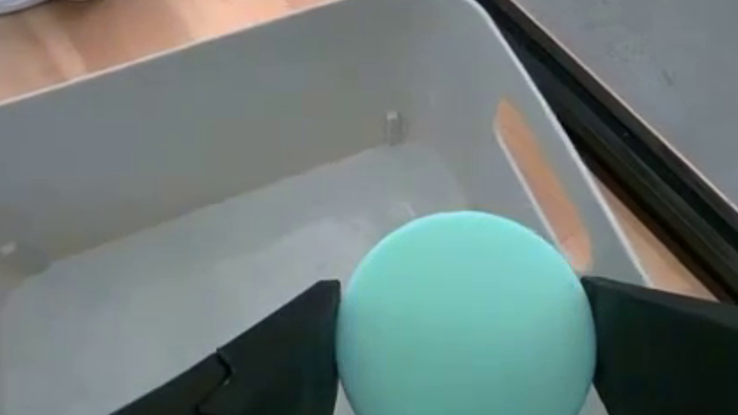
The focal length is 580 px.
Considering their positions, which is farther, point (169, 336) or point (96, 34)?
point (96, 34)

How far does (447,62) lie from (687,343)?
0.430 ft

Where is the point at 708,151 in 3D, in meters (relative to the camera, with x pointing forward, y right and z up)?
(1.138, 0.701, 0.115)

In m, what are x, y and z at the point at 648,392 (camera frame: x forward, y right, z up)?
(0.079, 0.040, -0.026)

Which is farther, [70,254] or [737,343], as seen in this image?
[70,254]

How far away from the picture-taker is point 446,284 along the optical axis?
0.321 ft

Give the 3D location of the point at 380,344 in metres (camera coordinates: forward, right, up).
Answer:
(0.096, 0.002, -0.023)

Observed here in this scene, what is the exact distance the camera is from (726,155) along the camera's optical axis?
1.13 metres

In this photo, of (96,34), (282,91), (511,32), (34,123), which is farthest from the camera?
(96,34)

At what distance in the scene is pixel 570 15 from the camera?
1310 millimetres

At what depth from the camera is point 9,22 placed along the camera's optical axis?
0.29 meters

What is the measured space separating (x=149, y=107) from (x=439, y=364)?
0.13 metres

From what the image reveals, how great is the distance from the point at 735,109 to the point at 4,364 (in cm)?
135.4

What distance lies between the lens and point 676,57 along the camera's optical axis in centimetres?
124.1

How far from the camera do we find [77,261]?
228mm

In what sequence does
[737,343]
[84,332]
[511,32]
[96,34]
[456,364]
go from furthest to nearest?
[96,34], [511,32], [84,332], [456,364], [737,343]

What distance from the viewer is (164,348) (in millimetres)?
212

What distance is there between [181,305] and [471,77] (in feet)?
0.43

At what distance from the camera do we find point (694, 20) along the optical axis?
50.60 inches

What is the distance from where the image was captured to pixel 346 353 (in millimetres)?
97

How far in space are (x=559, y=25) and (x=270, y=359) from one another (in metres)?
1.38

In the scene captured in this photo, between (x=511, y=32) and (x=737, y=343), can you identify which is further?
(x=511, y=32)

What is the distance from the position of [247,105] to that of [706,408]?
0.532 feet
